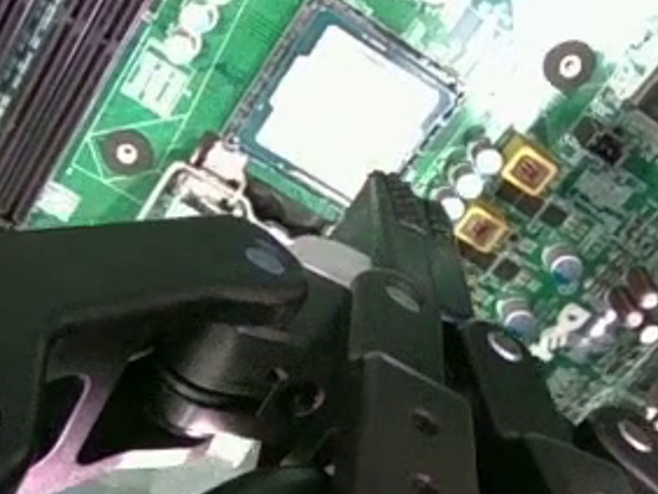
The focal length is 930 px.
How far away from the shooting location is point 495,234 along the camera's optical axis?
8.95 inches

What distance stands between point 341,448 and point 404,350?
0.025 m

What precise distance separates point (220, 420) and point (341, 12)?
0.120m

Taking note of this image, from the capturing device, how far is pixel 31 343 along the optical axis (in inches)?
3.22

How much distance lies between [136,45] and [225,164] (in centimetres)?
3.4

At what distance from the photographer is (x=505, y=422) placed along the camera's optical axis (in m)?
0.109

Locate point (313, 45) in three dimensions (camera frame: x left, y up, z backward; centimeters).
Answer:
(0.3, 4.5, -20.7)

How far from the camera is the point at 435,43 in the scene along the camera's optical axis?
212mm

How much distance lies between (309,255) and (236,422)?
37 millimetres

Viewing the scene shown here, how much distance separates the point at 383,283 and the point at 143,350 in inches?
1.31

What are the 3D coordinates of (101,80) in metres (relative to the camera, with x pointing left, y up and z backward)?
(0.052, 0.038, -0.211)

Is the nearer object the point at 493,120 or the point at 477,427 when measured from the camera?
the point at 477,427

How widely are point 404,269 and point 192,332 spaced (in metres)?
0.043

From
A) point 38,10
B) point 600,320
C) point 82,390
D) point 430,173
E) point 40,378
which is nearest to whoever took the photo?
point 40,378

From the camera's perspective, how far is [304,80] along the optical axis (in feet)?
0.687

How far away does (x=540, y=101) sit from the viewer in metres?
0.219

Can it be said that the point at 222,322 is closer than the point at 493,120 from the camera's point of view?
Yes

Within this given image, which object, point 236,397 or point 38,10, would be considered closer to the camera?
point 236,397

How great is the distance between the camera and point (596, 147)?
0.712 ft

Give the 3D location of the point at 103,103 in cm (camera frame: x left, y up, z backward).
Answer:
(5.2, 3.3, -21.7)

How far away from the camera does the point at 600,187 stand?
230mm

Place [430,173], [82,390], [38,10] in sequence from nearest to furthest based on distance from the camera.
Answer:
[82,390], [38,10], [430,173]

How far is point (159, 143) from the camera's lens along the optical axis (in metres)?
0.222
